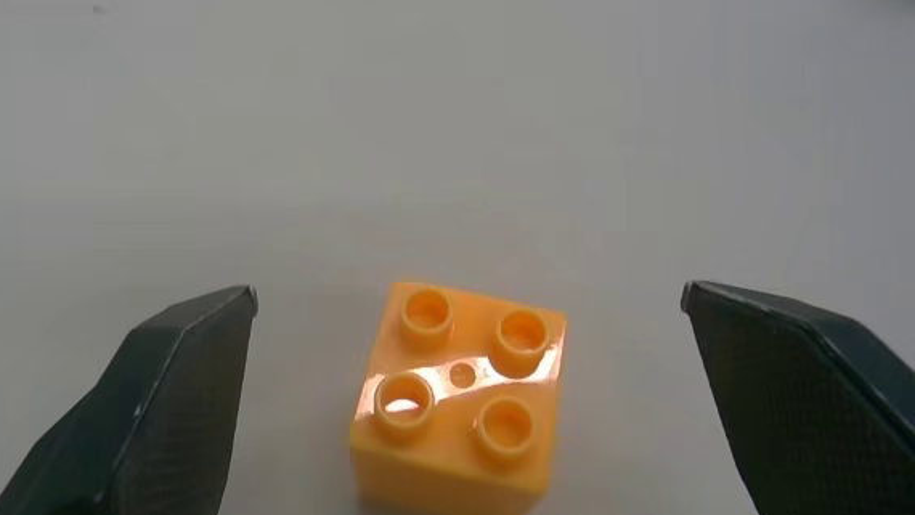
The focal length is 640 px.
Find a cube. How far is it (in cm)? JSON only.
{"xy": [459, 403], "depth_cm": 10.1}
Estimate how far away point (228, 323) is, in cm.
8.7
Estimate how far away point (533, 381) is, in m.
0.102
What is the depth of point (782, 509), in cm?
7.4
